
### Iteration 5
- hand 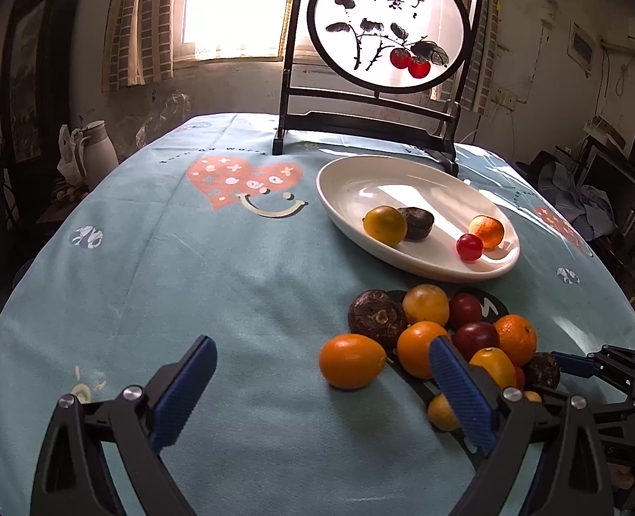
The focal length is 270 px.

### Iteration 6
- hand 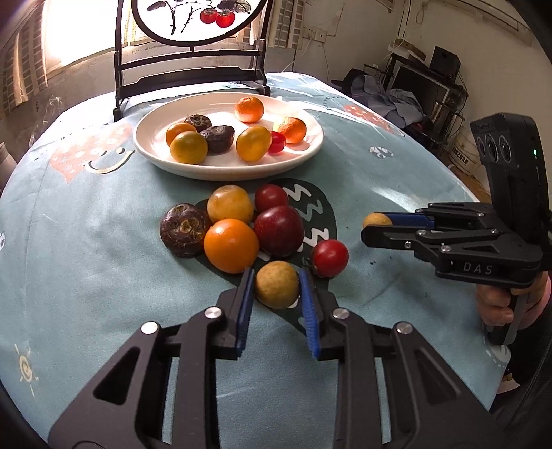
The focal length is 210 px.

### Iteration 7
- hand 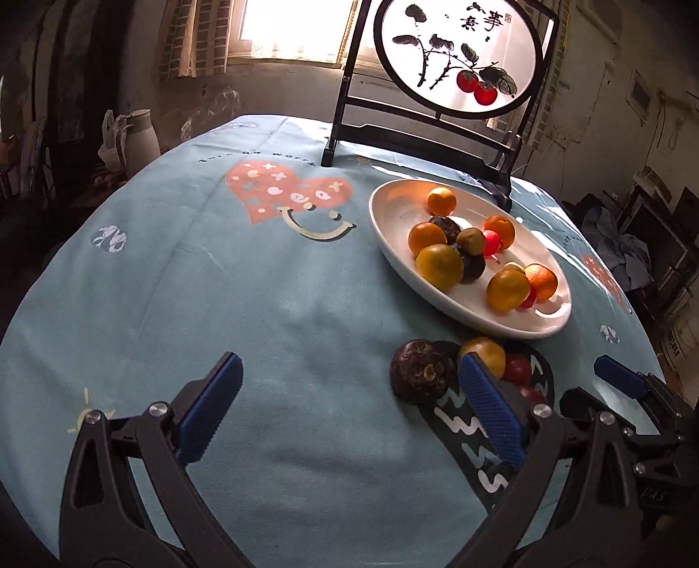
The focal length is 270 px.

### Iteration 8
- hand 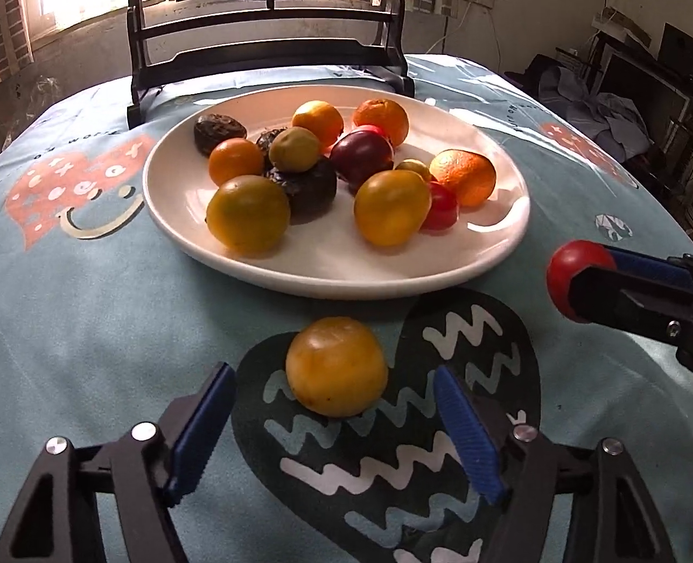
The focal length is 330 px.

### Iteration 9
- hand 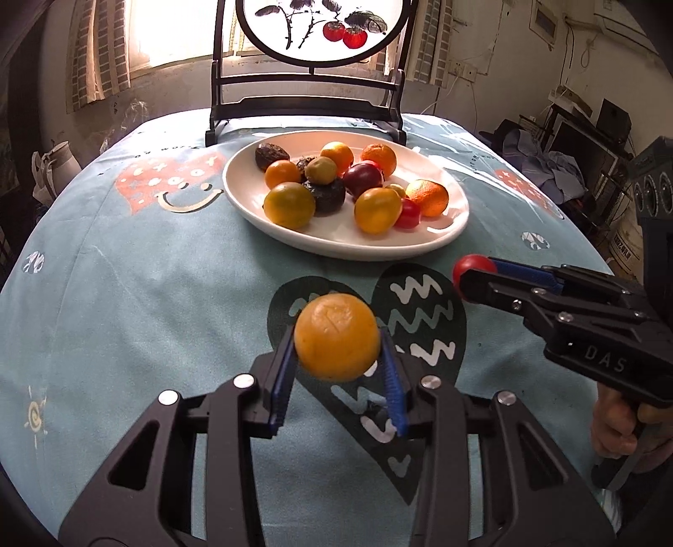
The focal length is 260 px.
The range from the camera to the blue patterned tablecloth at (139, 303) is 5.8 in.
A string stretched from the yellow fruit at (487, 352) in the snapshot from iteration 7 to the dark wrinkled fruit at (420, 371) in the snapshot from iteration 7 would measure 2.0 in.
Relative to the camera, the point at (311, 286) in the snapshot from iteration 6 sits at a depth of 3.9 in.
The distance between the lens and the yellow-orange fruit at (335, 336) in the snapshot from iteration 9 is 3.7 in.
